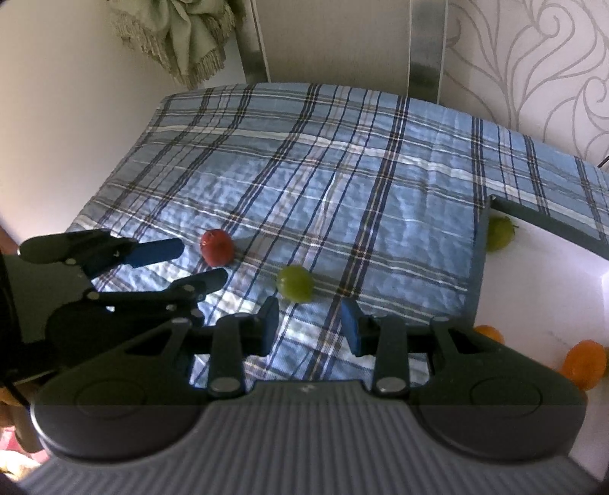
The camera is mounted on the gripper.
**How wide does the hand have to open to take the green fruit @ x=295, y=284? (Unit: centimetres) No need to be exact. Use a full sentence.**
For the green fruit @ x=295, y=284, the width is 3cm.

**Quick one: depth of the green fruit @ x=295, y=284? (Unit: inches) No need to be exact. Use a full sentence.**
The depth of the green fruit @ x=295, y=284 is 8in.

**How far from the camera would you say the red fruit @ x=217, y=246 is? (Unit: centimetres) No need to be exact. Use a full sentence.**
The range from the camera to the red fruit @ x=217, y=246 is 22cm.

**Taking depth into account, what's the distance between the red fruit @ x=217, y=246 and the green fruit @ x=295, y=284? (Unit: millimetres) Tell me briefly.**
Straight-line distance, the red fruit @ x=217, y=246 to the green fruit @ x=295, y=284: 74mm.

